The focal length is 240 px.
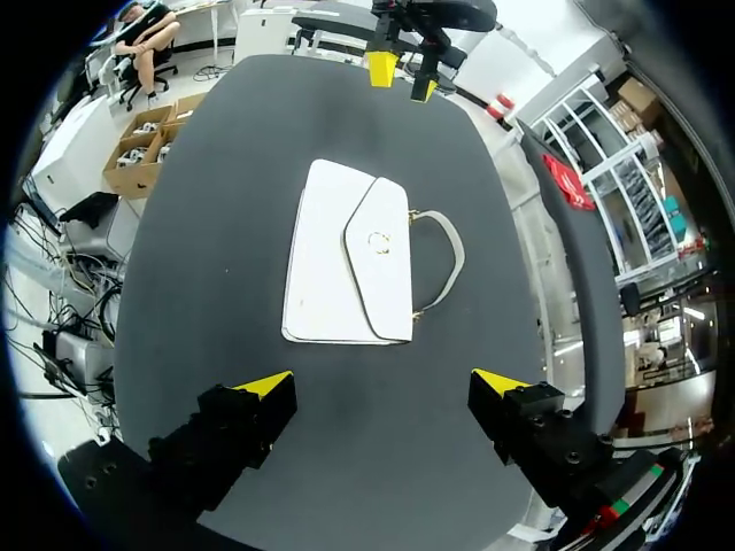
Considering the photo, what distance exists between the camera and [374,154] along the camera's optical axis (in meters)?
0.374

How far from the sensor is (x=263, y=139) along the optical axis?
0.973 feet

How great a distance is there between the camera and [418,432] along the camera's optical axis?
27.1cm

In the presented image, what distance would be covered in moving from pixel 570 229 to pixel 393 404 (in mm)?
967

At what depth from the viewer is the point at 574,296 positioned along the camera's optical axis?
2110 millimetres

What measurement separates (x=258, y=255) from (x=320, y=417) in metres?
0.195

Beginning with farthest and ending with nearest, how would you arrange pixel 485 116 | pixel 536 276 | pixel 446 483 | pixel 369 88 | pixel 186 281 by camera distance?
pixel 485 116 → pixel 536 276 → pixel 369 88 → pixel 446 483 → pixel 186 281

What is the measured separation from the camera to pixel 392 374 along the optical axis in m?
0.280

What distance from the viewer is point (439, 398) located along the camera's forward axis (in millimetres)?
295

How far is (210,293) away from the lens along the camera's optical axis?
0.718ft

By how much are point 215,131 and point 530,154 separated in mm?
1242

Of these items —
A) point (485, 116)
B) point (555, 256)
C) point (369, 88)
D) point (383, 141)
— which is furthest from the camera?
point (485, 116)

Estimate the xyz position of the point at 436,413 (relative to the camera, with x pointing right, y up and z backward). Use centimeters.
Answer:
(7.5, -17.2, -28.8)

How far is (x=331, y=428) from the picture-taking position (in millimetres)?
232

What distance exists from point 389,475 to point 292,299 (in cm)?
24.8

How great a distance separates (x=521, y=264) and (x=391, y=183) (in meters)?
0.348

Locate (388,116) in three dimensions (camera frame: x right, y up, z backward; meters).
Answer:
(0.016, 0.362, -0.429)

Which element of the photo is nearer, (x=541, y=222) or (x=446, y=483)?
(x=446, y=483)

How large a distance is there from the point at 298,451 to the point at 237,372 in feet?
0.356

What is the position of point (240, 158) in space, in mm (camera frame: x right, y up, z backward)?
(-203, 183, -273)

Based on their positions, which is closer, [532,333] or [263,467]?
[263,467]

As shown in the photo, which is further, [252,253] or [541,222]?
[541,222]

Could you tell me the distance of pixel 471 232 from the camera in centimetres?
41.2
